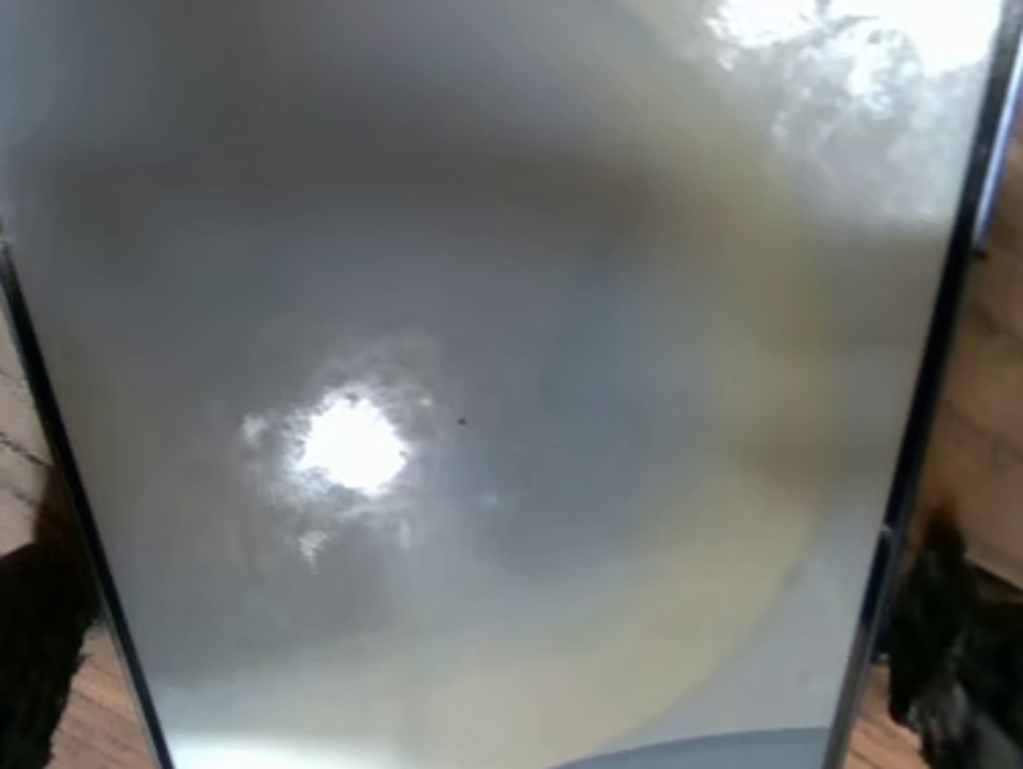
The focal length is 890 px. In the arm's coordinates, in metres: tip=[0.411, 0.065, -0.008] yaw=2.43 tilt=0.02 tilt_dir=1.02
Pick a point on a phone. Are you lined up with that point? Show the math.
Phone: pixel (477, 88)
Where the gripper would land: (491, 594)
Gap right in the image ≈ -0.001 m
Gap up in the image ≈ 0.056 m
Image right, in the arm's axes = (cos(yaw), sin(yaw)) = (cos(2.43), sin(2.43)) = (-0.757, 0.653)
Image up, in the arm's axes = (-sin(yaw), cos(yaw)) = (-0.653, -0.757)
Move = gap right × image right + gap up × image up = -0.001 × (-0.757, 0.653) + 0.056 × (-0.653, -0.757) = (-0.036, -0.043) m
New position = tip + move = (0.411, 0.065) + (-0.036, -0.043) = (0.375, 0.022) m
Length of the move = √((-0.036)² + (-0.043)²) = 0.056 m
Lined up (within 0.02 m)? 0.056 ≥ 0.02, so no
